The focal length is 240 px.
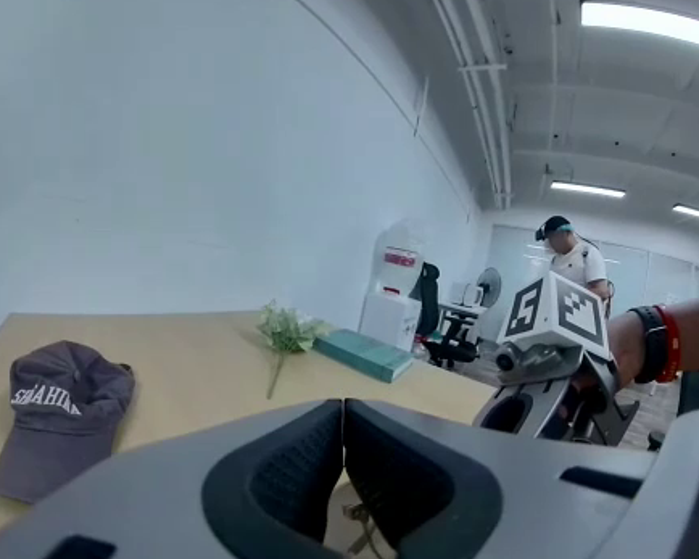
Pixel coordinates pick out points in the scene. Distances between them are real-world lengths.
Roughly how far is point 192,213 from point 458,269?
4065mm

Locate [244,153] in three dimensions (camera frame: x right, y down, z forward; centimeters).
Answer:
(-39.7, -47.8, 82.0)

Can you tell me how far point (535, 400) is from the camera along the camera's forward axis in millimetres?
158

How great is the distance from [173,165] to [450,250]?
3.406 meters

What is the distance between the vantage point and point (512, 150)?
12.884 ft

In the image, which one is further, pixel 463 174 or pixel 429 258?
pixel 463 174

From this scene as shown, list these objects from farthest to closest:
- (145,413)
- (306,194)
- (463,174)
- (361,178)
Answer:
(463,174) > (361,178) > (306,194) > (145,413)

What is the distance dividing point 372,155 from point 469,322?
7.080 ft

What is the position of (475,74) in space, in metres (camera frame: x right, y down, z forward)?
(1.184, -1.898, 1.731)

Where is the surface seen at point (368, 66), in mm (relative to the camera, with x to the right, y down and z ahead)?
(127, -1371, 1279)

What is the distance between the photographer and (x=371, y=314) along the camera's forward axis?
1714 millimetres

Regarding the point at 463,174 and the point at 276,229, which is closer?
the point at 276,229

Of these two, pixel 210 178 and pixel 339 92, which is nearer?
pixel 210 178

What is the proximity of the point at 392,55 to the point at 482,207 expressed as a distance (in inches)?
172.76

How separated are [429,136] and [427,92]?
447 mm

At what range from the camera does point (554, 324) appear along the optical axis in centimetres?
15.3

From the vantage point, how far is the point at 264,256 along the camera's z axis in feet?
3.250

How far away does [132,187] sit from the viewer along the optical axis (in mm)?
548

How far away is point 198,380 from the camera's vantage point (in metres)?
0.397

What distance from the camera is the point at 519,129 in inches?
141.46

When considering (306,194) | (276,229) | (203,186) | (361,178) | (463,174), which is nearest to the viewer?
(203,186)

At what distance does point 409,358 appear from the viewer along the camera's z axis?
708 mm

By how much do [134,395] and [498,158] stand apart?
14.592 ft
